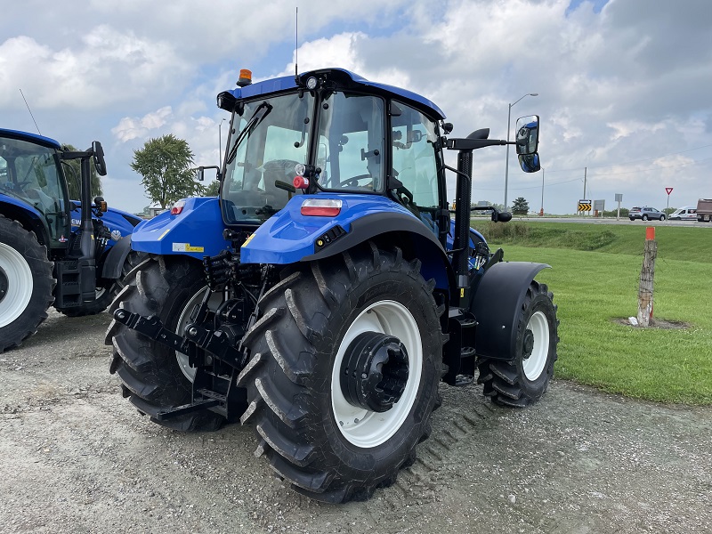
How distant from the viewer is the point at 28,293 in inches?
264

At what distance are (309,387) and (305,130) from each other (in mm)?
1614

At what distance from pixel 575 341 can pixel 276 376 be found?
206 inches

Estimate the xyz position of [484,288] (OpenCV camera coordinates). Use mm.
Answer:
(1075, 182, 4465)

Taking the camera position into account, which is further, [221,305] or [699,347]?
[699,347]

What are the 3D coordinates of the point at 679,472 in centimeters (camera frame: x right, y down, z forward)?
(206, 131, 341)

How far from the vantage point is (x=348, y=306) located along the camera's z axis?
9.08 ft

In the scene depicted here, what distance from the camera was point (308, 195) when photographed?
10.0 feet

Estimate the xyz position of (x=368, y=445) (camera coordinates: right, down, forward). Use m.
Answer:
(0.07, 1.02, 3.06)

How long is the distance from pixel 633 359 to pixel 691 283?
808 cm

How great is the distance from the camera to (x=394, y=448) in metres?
3.12

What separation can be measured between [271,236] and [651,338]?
20.2 ft

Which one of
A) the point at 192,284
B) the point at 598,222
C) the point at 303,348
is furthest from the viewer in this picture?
the point at 598,222

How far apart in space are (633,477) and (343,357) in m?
2.00

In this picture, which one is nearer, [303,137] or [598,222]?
[303,137]

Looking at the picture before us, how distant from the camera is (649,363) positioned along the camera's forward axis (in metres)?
5.82

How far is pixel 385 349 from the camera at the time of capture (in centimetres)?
299

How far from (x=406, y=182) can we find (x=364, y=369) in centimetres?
146

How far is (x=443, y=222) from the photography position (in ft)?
13.7

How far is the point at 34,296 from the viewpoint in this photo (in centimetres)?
667

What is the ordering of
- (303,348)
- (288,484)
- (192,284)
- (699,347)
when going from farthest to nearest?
(699,347)
(192,284)
(288,484)
(303,348)

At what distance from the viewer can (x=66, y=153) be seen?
7578 mm

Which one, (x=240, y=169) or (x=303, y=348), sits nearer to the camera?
(x=303, y=348)
